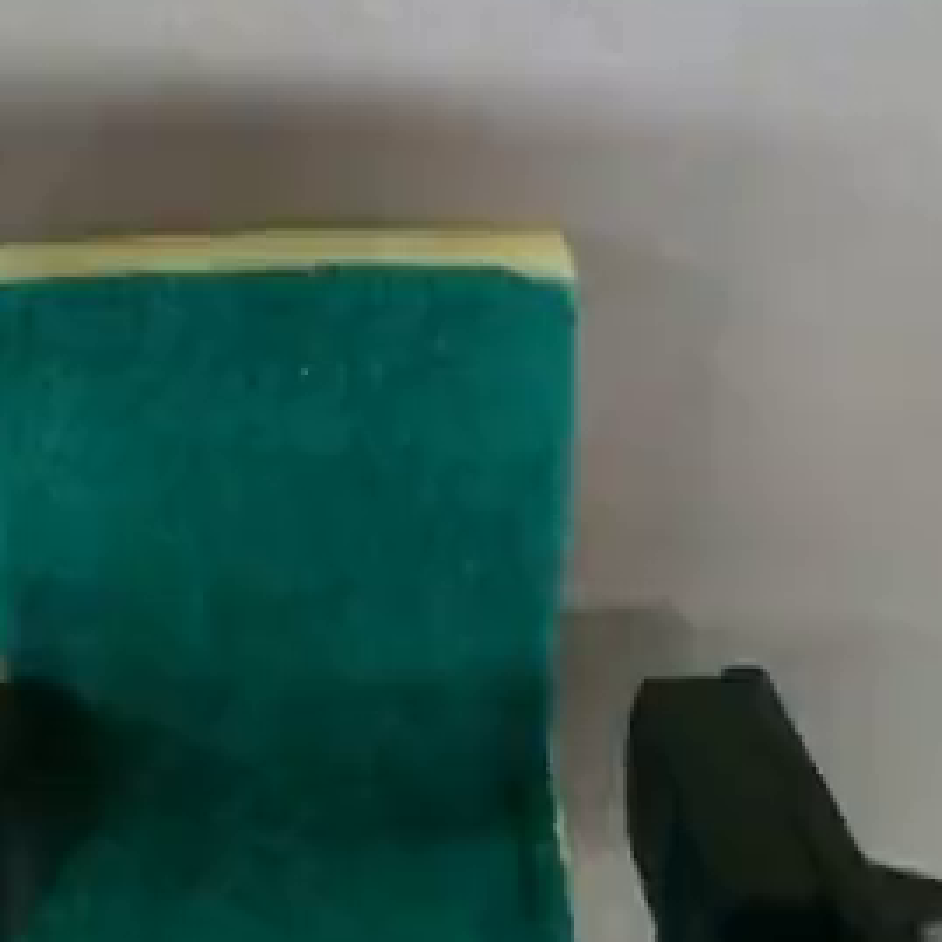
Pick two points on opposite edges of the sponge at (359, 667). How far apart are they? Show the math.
Physical size ≈ 5.8 cm
Edge pixels: (11, 671), (550, 665)
Size in the image = √((550 - 11)² + (671 - 665)²) = 539 px
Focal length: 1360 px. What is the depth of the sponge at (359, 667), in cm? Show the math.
Depth = focal length · physical size / size in the image = 1360 · 5.8 / 539 = 14.6 cm
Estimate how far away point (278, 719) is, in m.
0.145
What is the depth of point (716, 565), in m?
0.176
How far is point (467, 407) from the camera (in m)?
0.138
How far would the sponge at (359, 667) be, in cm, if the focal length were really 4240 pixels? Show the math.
Depth = focal length · physical size / size in the image = 4240 · 5.8 / 539 = 45.6 cm
